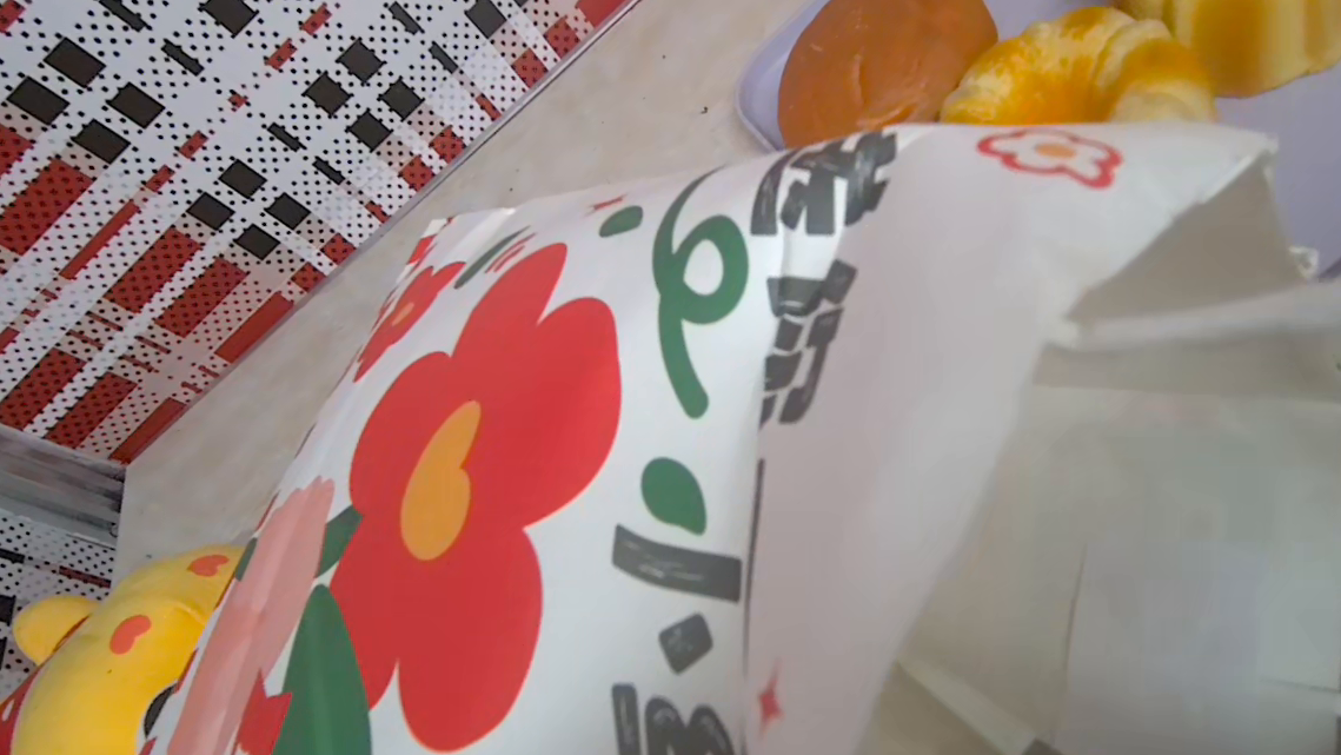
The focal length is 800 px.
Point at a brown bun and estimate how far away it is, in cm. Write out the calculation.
Location: (898, 35)
Edges: (783, 72), (996, 29)
Size in the image = sqrt((996 - 783)^2 + (72 - 29)^2) = 217 px
Physical size: about 8.3 cm
Depth = focal length * physical size / size in the image = 800 * 8.3 / 217 = 30.6 cm
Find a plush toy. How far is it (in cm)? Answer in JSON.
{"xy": [42, 747], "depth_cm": 30.9}
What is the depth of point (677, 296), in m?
0.132
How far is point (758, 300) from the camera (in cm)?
12.3
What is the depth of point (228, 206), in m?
0.535
